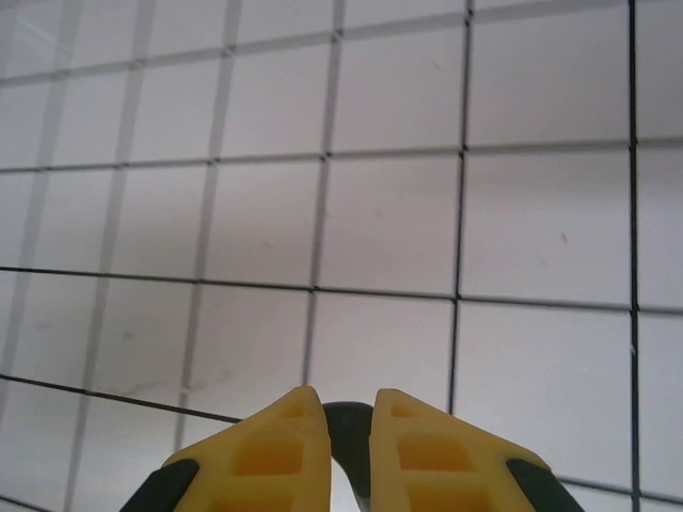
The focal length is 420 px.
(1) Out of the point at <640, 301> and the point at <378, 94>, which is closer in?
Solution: The point at <640, 301>.
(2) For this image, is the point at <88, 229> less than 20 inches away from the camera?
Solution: Yes.
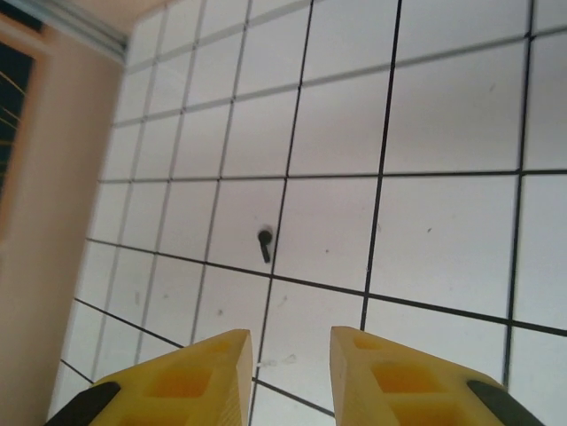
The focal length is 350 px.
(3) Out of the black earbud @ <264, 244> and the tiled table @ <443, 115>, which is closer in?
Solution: The tiled table.
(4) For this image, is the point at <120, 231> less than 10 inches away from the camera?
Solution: No.
